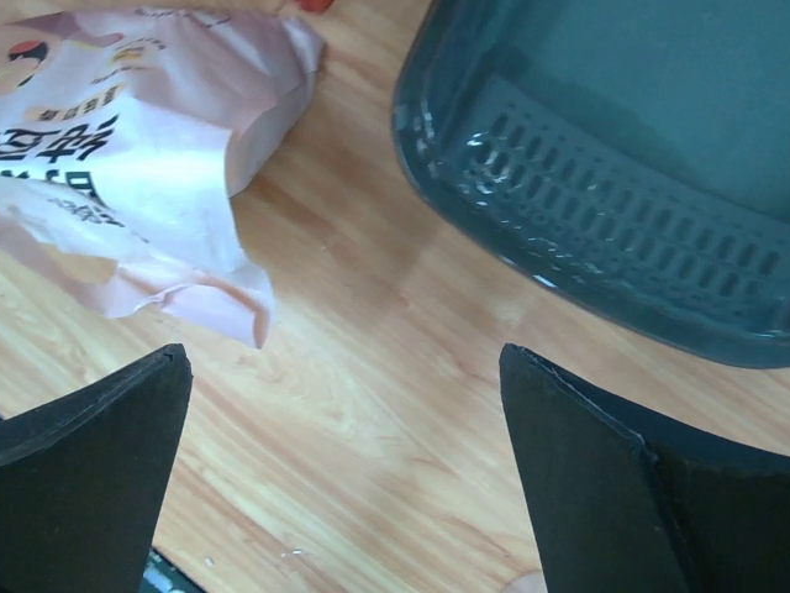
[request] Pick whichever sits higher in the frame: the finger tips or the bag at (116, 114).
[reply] In the frame, the bag at (116, 114) appears higher than the finger tips.
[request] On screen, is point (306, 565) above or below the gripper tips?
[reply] In the picture, point (306, 565) is below the gripper tips.
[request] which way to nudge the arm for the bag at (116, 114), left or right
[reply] Left for the bag at (116, 114).
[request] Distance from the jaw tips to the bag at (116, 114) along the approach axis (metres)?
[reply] About 0.099 m along the axis.
